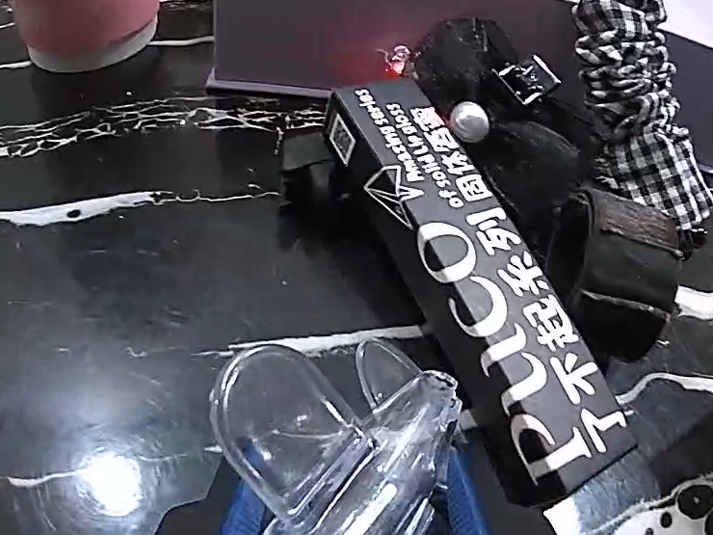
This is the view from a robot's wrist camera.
In reality, the black lettered box at <547, 415> is 29 millimetres wide.
